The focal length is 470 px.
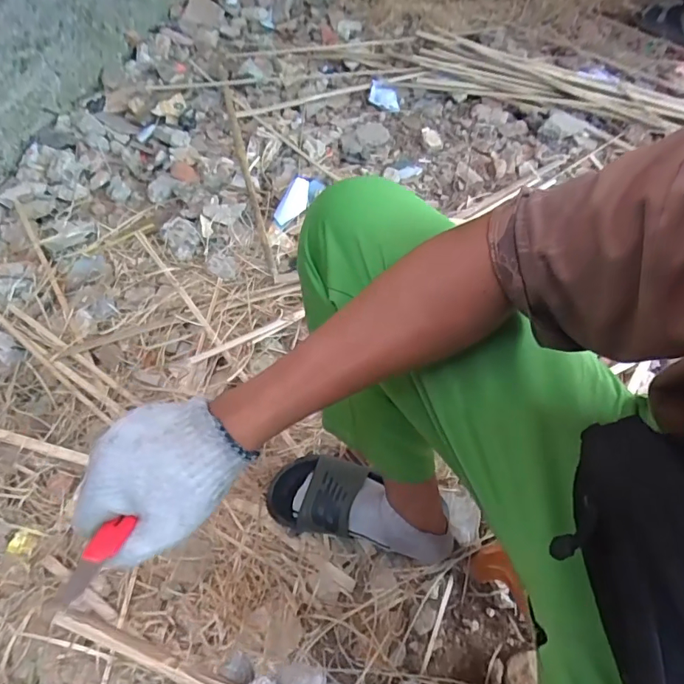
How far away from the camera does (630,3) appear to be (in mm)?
1673

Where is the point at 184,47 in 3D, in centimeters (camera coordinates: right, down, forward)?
(-60.2, -112.8, 177.8)

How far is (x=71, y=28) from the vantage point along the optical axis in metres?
1.453

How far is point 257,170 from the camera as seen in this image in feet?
4.119

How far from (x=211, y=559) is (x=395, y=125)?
1.190 metres

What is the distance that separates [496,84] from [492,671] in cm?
142.0

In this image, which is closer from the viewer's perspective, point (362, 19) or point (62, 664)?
point (62, 664)

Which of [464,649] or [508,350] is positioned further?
[464,649]

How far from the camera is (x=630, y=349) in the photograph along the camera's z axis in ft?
1.027

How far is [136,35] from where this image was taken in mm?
1697

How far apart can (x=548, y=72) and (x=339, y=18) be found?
89.6cm

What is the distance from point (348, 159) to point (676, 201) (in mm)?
1121

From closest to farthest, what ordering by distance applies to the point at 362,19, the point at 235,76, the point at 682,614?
the point at 682,614 → the point at 235,76 → the point at 362,19

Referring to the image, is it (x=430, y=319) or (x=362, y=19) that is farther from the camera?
(x=362, y=19)

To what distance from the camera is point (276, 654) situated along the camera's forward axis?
649mm

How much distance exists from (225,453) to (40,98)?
5.067 feet

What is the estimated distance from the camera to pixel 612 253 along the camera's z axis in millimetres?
271

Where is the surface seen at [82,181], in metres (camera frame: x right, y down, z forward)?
(-0.727, -0.448, 1.299)

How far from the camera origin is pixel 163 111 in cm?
142.6

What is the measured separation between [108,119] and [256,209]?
0.688 metres

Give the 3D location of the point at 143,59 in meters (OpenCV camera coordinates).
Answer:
(-0.726, -1.033, 1.695)

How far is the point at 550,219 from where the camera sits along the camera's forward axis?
31.1cm

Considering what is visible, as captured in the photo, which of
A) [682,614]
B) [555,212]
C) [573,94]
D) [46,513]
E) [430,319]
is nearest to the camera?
[682,614]
